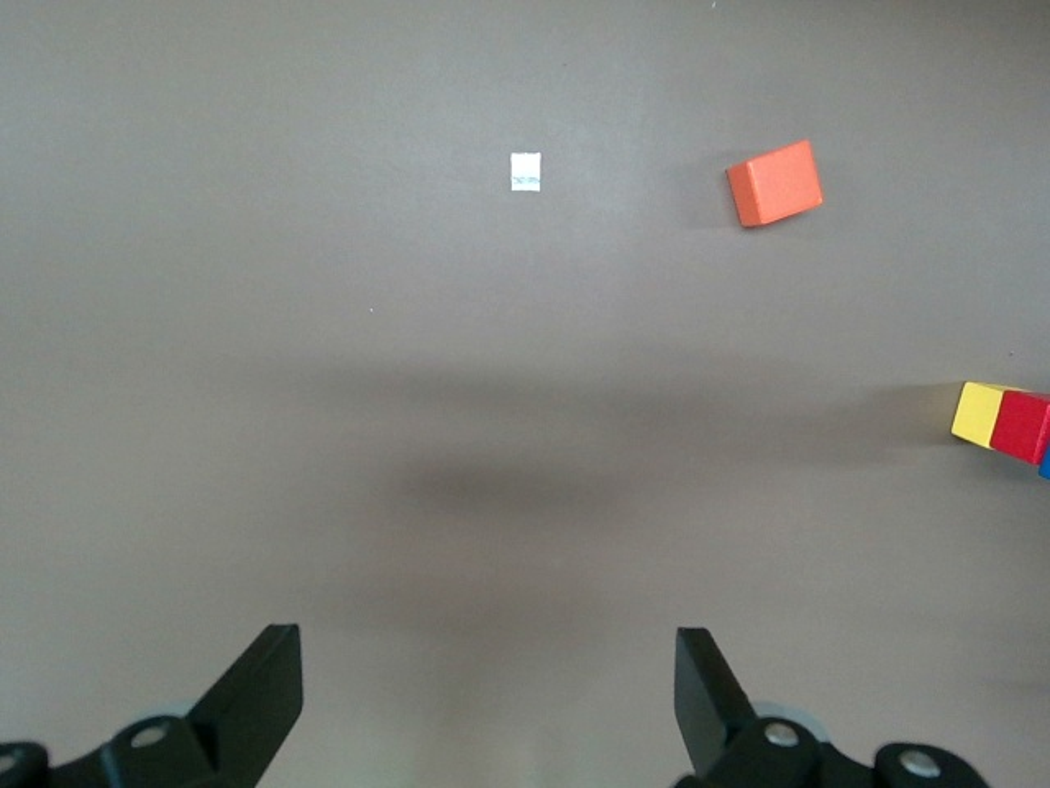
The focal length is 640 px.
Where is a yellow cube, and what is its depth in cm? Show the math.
Location: (981, 398)
Opposite edges: (974, 443), (994, 384)
Size in pixels = sqrt((994 - 974)**2 + (443 - 384)**2) = 62 px
Actual size ~ 5.2 cm
Distance = focal length * actual size / size in pixels = 640 * 5.2 / 62 = 53.7 cm
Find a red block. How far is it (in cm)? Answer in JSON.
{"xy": [1022, 426], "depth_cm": 49.2}
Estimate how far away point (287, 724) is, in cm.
14.2
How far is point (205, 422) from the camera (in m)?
0.55
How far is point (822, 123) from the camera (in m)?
0.50
